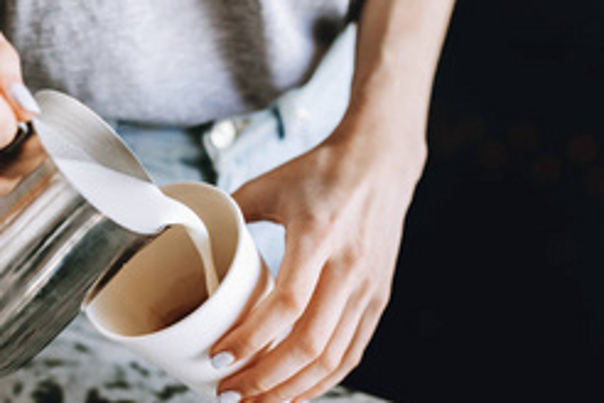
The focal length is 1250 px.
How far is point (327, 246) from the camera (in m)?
0.526
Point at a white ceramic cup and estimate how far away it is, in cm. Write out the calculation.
Pixel: (180, 293)
Edge pixels: (148, 359), (232, 200)
Apparent span = sqrt((232 - 148)**2 + (359 - 200)**2) = 180 px
True span ~ 7.1 cm
Distance from the camera = focal length * true span / apparent span = 1250 * 7.1 / 180 = 49.3 cm
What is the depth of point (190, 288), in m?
0.523
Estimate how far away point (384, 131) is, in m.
0.593
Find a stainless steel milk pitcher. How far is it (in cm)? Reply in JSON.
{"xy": [6, 244], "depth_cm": 42.8}
